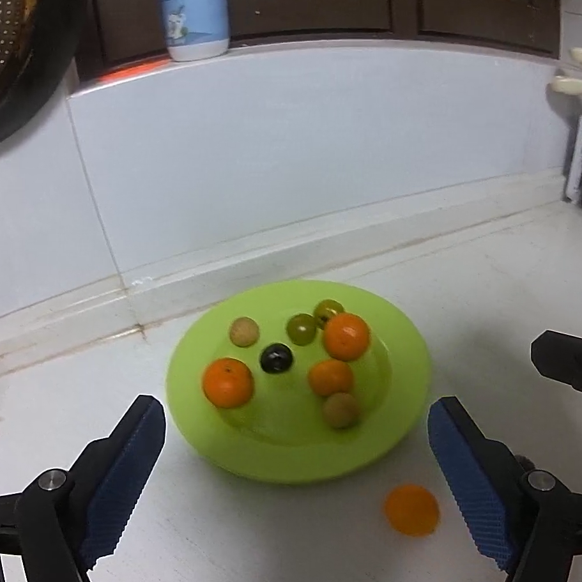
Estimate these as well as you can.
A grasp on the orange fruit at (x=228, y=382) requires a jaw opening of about 1.6 inches.
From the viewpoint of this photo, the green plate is 10.8 inches away.
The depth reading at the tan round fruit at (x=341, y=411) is 10.6 inches.
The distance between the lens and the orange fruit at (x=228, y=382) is 11.2 inches.
